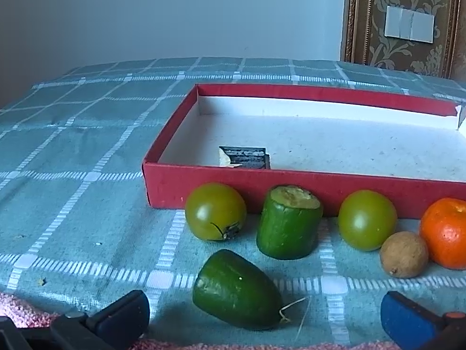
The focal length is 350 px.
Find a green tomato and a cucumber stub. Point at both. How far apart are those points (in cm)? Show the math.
Green tomato: at (366, 213), depth: about 18.4 cm
Cucumber stub: at (293, 213), depth: about 18.0 cm
Offset across the image: about 4.0 cm
Depth offset = 18.4 - 18.0 = 0.4 cm
Total distance = sqrt(offset across the image^2 + depth offset^2) = sqrt(4.0^2 + 0.4^2) = 4.0 cm
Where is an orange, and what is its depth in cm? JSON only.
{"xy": [453, 227], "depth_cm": 17.3}
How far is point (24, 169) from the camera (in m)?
0.266
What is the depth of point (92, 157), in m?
0.284
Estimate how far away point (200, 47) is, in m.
0.810
